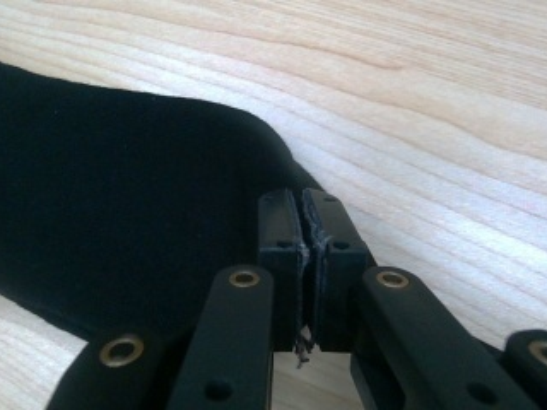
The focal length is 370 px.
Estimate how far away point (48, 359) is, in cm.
11.7
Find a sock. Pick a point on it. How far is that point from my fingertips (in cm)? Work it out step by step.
Where the fingertips would meet: pixel (288, 226), depth ≈ 11.2 cm
Sock: pixel (82, 188), depth ≈ 12.2 cm
Forward = object depth − fingertip depth = 12.2 − 11.2 = 1.0 cm
Right of the fingertips ≈ -6.7 cm
Down from the fingertips ≈ -1.2 cm
Straight-line distance = √(forward² + right² + down²) = √(1.0² + (-6.7)² + (-1.2)²) = 6.9 cm
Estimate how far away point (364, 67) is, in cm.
14.1
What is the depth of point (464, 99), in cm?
13.2
